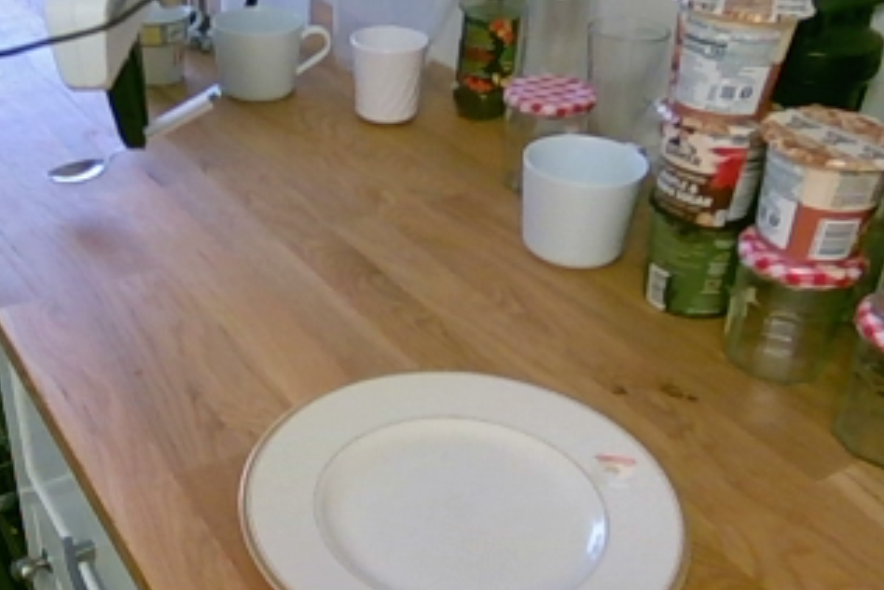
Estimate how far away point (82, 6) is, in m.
0.79
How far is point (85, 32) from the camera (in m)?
0.79
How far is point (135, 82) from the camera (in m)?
0.92
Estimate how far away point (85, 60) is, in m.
0.81
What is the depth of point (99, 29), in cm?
79.3
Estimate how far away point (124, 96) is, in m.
0.91
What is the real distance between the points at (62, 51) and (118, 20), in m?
0.07
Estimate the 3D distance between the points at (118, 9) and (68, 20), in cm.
6.8
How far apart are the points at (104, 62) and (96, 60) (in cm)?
0.7
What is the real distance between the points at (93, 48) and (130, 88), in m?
0.11
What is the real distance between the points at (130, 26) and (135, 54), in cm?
4.4
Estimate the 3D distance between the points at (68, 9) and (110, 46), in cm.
4.9
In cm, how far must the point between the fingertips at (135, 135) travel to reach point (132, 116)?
3.2
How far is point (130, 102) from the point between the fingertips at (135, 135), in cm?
4.6
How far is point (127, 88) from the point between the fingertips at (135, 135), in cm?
6.1
